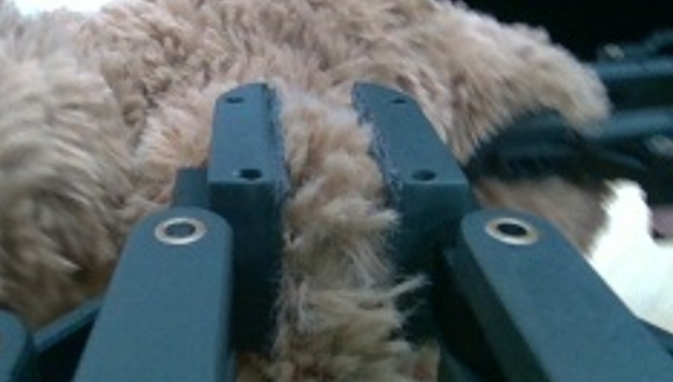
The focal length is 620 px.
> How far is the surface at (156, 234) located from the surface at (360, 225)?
1.1 inches
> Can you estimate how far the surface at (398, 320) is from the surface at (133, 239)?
1.4 inches
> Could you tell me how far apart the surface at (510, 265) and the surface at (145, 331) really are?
1.5 inches
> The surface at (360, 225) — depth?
3.4 inches
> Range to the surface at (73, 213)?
3.7 inches
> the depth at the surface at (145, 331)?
2.3 inches
